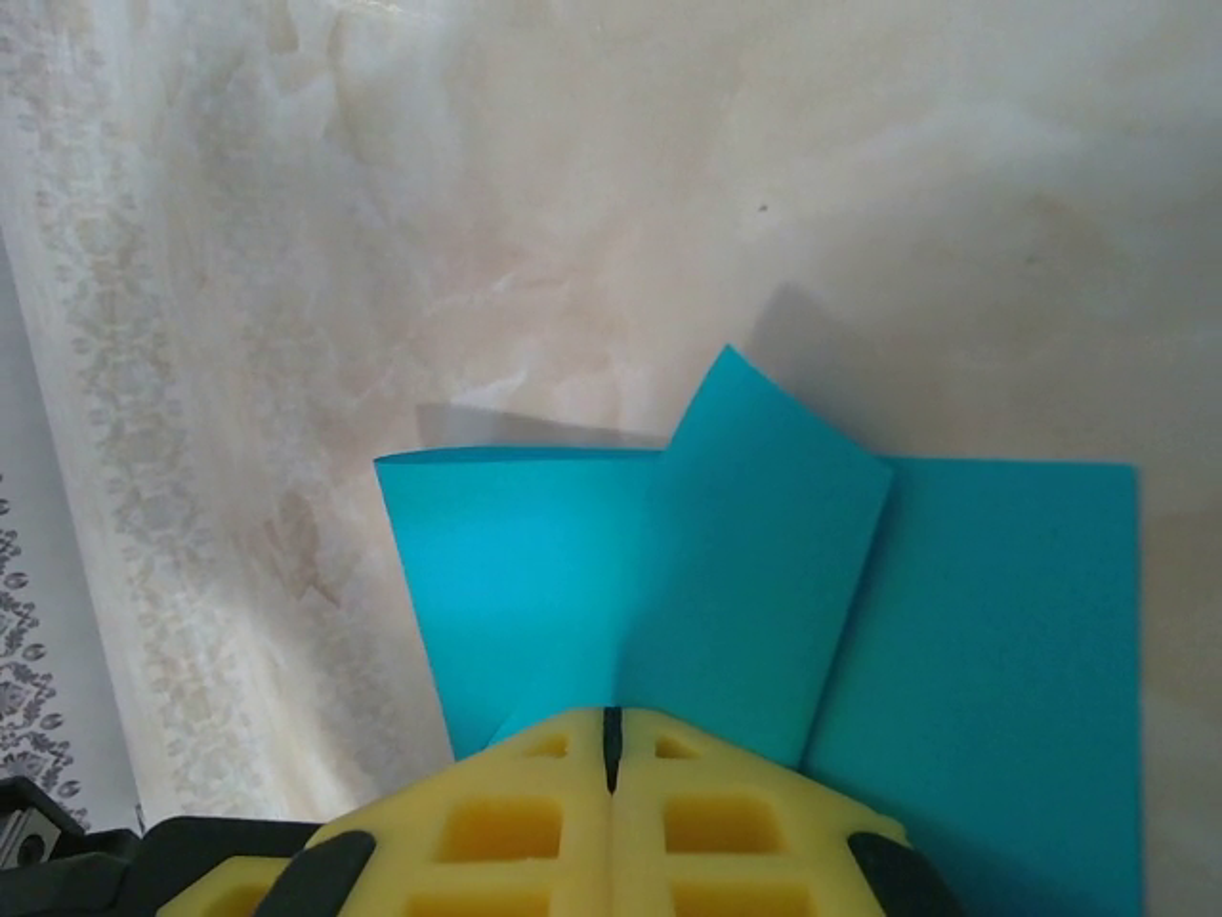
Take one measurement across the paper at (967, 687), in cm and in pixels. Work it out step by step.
Physical size ≈ 2.5 cm
Edges: (829, 687), (1137, 687)
Size in pixels = 1137 − 829 = 308 px
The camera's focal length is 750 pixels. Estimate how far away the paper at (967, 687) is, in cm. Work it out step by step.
Depth = focal length × physical size / size in pixels = 750 × 2.5 / 308 = 6.1 cm
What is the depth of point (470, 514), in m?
0.11
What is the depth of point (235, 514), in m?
0.22
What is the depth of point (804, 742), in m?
0.07
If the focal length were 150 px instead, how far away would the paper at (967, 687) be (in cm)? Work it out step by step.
Depth = focal length × physical size / size in pixels = 150 × 2.5 / 308 = 1.2 cm
